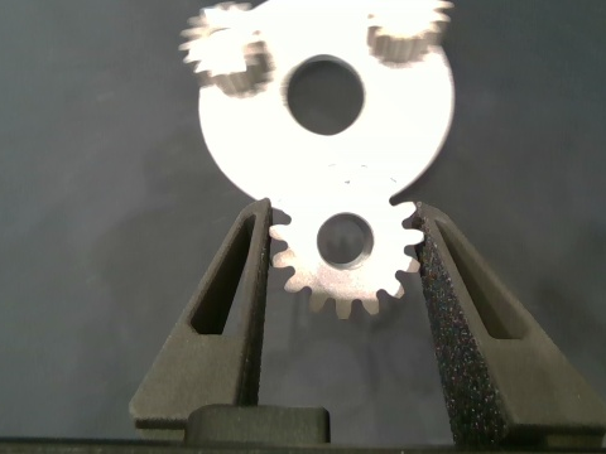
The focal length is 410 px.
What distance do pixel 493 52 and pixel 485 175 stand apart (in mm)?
77

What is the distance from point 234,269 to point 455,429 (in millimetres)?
60

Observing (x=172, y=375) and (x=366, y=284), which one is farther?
(x=366, y=284)

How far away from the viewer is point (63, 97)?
25.7cm

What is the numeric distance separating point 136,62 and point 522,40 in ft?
0.776

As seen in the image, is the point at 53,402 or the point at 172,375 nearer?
the point at 172,375

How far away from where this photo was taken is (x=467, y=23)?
9.67 inches

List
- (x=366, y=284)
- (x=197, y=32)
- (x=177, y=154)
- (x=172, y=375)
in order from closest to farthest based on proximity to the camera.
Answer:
1. (x=172, y=375)
2. (x=366, y=284)
3. (x=197, y=32)
4. (x=177, y=154)

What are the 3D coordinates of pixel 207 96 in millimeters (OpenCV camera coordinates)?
(-56, -77, 240)

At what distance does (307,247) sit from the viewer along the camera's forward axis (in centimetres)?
11.0

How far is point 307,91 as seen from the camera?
0.796ft

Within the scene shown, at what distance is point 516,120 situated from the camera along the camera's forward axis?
0.234m

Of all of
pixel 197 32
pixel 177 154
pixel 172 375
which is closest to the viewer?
pixel 172 375

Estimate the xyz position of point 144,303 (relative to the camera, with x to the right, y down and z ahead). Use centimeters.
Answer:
(-8.8, 4.3, 22.9)

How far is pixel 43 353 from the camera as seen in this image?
22.8 centimetres

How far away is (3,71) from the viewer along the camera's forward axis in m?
0.263

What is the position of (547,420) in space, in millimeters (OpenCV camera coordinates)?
(38, 30, 63)

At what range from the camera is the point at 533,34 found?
0.242 metres

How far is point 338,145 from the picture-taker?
0.753ft

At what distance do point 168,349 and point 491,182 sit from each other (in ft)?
0.683

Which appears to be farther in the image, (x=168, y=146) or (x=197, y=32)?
(x=168, y=146)

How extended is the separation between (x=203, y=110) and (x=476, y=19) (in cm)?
17.3

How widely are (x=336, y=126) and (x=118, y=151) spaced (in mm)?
132
